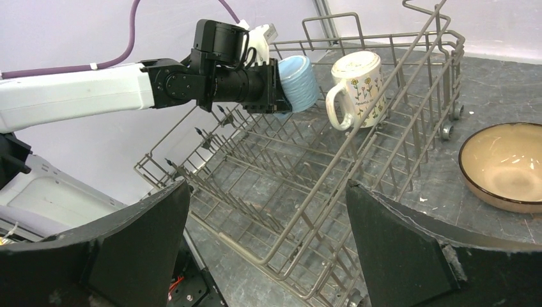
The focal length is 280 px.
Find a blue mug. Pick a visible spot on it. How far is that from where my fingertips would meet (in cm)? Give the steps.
Where the fingertips would meet: pixel (266, 185), depth ≈ 15.0 cm
Blue mug: pixel (298, 79), depth ≈ 55.0 cm
Forward = object depth − fingertip depth = 55.0 − 15.0 = 40.0 cm
Right of the fingertips ≈ 5.8 cm
Down from the fingertips ≈ -16.6 cm
Distance = √(forward² + right² + down²) = √(40.0² + 5.8² + (-16.6)²) = 43.7 cm
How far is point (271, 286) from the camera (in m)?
0.461
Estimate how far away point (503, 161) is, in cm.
39.8
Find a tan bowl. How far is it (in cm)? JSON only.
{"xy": [501, 150], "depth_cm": 39.7}
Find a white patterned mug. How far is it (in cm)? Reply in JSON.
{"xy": [356, 70], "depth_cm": 47.1}
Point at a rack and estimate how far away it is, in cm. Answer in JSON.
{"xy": [270, 180], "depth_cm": 62.1}
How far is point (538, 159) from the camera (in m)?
0.375
